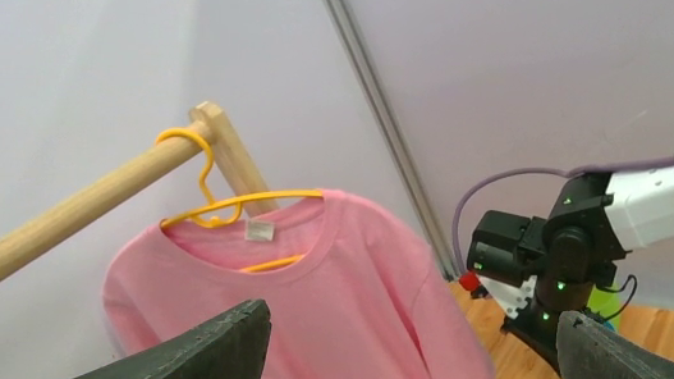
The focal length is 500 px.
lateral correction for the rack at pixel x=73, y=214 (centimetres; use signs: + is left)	+29.8
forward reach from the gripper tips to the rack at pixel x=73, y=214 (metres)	0.213
